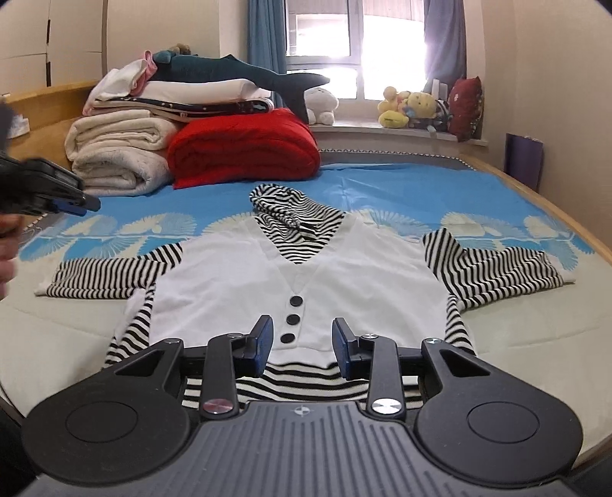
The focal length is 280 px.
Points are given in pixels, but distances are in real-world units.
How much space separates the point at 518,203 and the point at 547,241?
0.916 feet

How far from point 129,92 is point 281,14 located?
4.480 ft

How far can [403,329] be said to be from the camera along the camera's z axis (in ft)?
1.17

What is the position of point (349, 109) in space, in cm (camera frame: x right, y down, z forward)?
(32.3, -107.2, 188.7)

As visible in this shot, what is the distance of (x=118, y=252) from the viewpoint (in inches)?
24.04

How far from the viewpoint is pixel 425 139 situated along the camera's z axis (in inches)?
53.79

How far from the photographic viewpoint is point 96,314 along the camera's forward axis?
1.357ft

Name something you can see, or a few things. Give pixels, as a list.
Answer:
- bed (115, 317)

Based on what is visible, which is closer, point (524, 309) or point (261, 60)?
point (524, 309)

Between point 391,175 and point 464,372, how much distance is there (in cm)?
105.5

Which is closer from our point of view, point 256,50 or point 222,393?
point 222,393

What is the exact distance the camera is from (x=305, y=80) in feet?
3.20

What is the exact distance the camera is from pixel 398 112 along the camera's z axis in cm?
138.7

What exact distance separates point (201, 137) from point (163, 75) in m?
0.46

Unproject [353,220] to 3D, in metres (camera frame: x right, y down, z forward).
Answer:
(0.110, -0.082, 0.641)

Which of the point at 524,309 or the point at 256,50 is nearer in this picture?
the point at 524,309

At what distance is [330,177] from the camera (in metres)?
1.03

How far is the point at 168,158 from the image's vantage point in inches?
37.65
